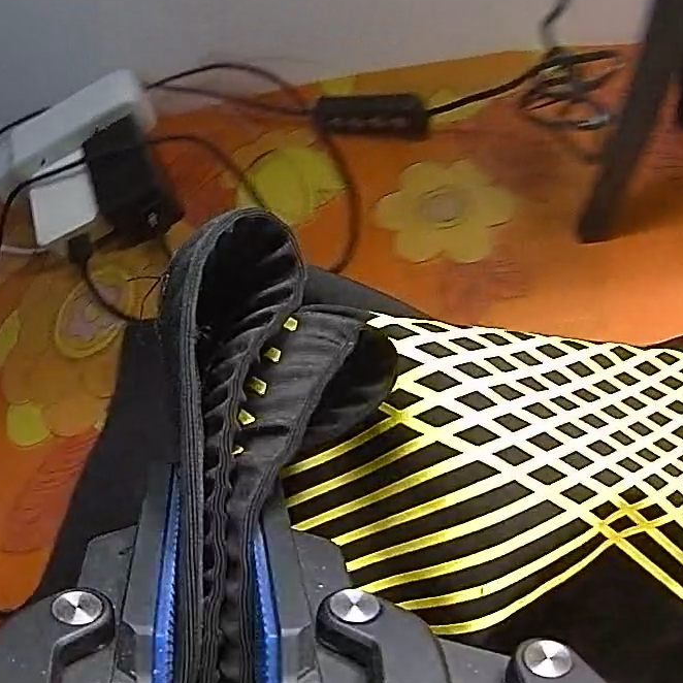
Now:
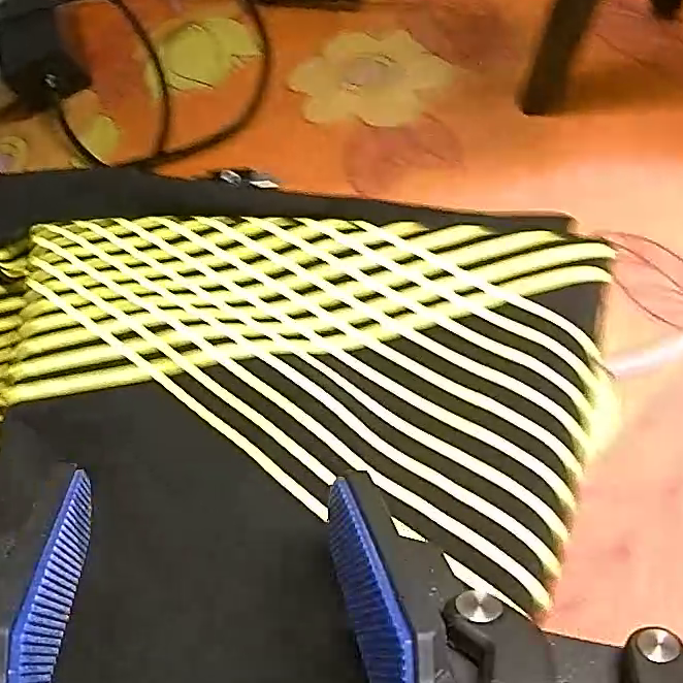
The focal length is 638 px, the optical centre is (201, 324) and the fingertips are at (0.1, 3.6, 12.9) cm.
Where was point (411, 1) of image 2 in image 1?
[470, 129]
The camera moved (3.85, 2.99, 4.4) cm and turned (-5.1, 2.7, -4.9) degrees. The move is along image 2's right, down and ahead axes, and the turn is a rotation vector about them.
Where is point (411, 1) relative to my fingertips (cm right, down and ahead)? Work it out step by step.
In image 1: (470, 129)
Lens distortion: too large to triangulate
Depth by eye ~ 24.7 cm
Right of the camera ~ 9.4 cm
Down from the camera ~ -14.4 cm
From the fingertips = (right, down, depth) - fingertips = (9.4, -14.4, 24.7) - (0.1, 3.6, 12.9) = (9.3, -18.0, 11.8) cm
If I closed now, would that point be between the fingertips? no
